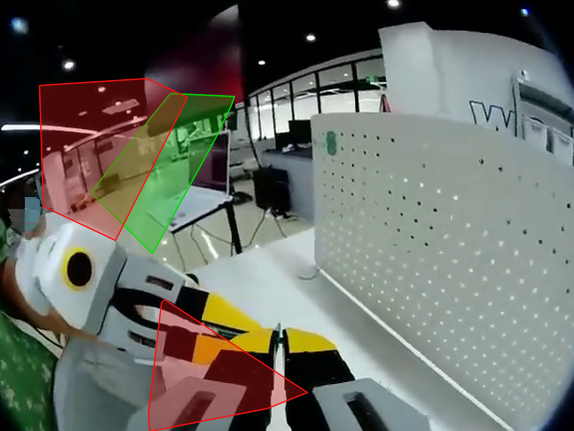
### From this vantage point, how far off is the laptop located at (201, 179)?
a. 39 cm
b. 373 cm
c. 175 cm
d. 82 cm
d

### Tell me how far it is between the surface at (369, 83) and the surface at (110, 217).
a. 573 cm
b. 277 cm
a

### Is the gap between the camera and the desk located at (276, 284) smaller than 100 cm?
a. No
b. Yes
b

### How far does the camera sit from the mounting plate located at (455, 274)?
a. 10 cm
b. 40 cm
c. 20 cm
c

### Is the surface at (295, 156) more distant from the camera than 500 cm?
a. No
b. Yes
a

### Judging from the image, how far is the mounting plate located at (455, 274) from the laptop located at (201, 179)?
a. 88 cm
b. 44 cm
a

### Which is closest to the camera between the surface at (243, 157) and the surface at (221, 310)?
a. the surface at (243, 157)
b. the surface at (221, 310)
b

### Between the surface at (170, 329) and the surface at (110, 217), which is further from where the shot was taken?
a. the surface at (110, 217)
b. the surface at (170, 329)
a

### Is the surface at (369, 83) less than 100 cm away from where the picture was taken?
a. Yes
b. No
b

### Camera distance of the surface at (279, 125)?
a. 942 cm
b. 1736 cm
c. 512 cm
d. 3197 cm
c

